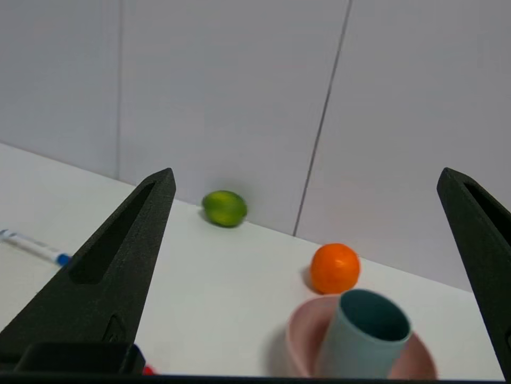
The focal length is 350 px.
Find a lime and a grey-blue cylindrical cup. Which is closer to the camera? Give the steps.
Lime: pixel (223, 203), depth ≈ 64.1 cm
Grey-blue cylindrical cup: pixel (370, 356), depth ≈ 30.5 cm
Comparison: 30.5 < 64.1
Closer to the camera: grey-blue cylindrical cup
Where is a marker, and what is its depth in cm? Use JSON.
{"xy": [15, 239], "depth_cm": 48.1}
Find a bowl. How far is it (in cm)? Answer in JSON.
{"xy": [311, 315], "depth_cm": 39.3}
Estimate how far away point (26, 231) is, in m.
0.523
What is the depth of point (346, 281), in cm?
50.2
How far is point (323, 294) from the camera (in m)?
0.530
